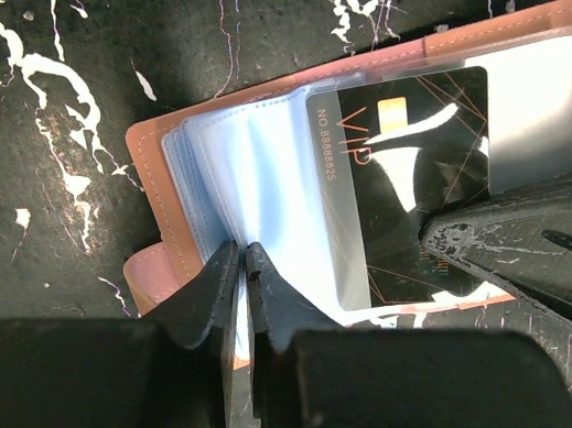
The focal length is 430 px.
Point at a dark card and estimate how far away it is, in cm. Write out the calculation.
Position in the image: (400, 144)
Opposite edges: (324, 204), (486, 178)
Size in pixels = √((486 − 324)² + (204 − 178)²) = 164 px
Actual size ≈ 5.3 cm
Distance = focal length × actual size ÷ size in pixels = 430 × 5.3 ÷ 164 = 13.9 cm
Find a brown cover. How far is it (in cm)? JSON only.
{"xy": [162, 267], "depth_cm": 15.5}
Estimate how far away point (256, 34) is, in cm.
13.6
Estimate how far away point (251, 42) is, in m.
0.137
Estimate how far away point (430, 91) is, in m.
0.131
